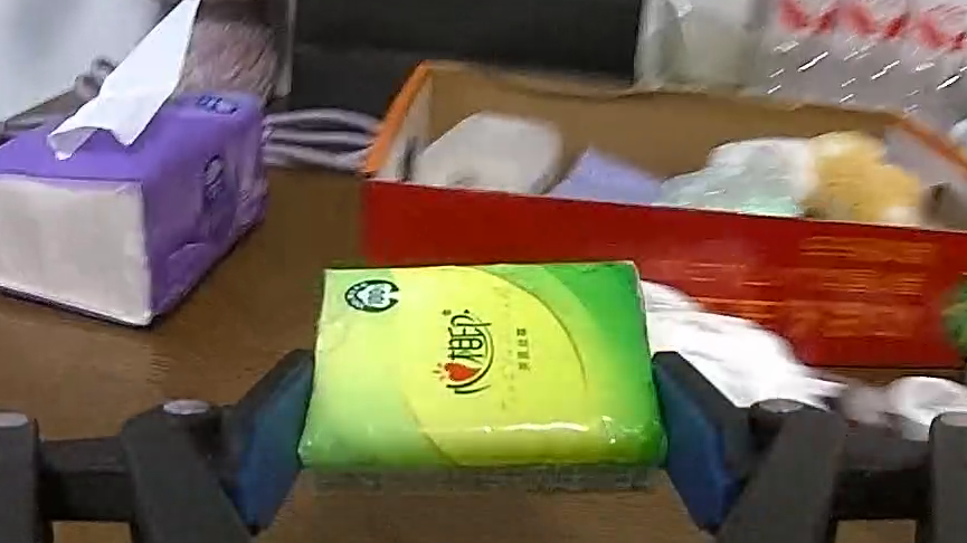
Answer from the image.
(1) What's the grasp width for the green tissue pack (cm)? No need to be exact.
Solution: 6cm
